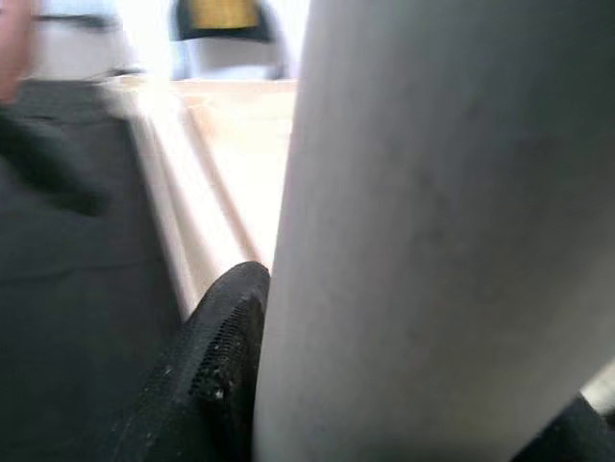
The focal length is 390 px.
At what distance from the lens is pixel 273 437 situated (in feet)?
0.200

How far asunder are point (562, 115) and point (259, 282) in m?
0.060

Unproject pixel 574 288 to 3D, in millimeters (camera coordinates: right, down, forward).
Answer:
(33, 7, 47)

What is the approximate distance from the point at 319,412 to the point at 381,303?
0.020m

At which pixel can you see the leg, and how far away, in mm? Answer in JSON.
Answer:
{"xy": [453, 220], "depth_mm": 45}

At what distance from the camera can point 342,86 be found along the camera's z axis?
46 mm

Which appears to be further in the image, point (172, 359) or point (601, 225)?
point (172, 359)

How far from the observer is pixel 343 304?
53 mm

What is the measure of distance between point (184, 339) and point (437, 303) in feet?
0.138

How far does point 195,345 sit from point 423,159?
4.7 centimetres

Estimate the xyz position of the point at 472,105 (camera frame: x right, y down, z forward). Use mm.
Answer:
(17, -13, 40)

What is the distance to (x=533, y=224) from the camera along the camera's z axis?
1.73 inches

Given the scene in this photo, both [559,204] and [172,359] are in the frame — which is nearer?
[559,204]

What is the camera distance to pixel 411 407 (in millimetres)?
57

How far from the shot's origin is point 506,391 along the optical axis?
0.056 m

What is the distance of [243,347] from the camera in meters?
0.066

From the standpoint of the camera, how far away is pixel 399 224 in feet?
0.153
